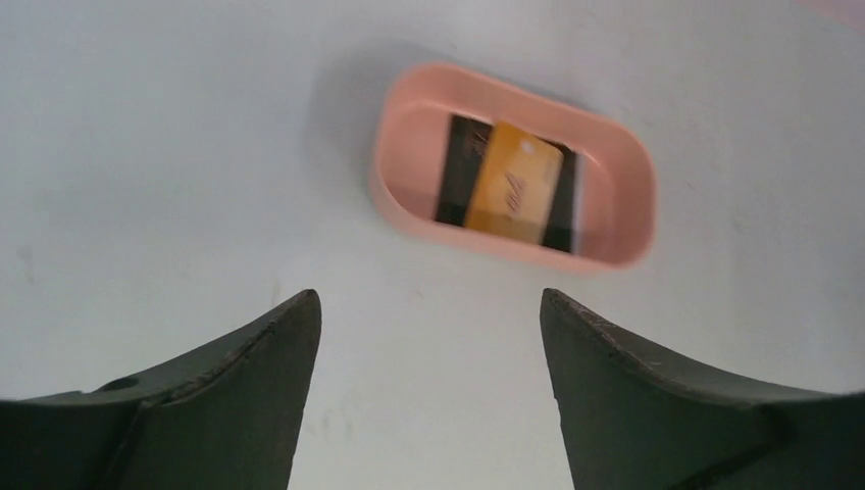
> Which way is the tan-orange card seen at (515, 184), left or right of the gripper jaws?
right
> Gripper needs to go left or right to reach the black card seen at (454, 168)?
right
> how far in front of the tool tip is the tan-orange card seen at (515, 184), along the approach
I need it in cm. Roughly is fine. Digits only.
14
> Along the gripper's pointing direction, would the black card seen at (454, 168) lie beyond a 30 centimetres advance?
No.
